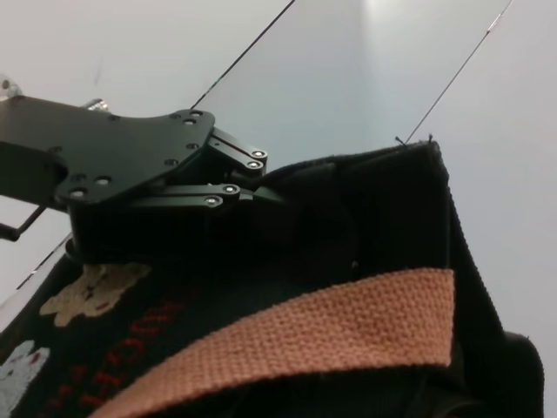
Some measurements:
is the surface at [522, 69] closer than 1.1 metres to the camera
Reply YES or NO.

YES

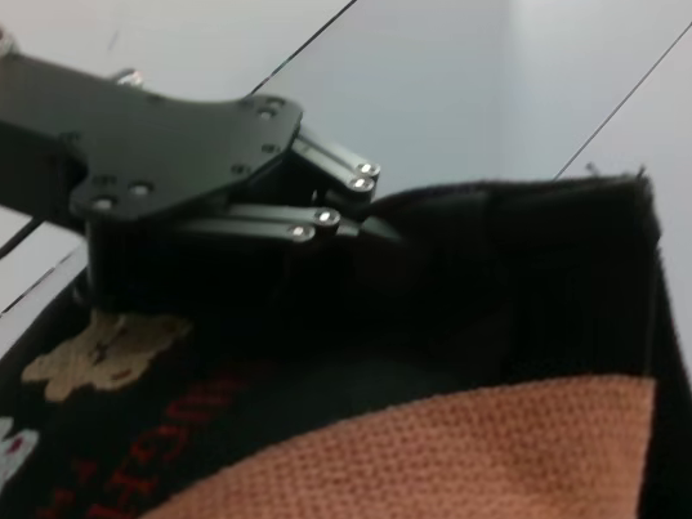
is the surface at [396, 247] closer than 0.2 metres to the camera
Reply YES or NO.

YES

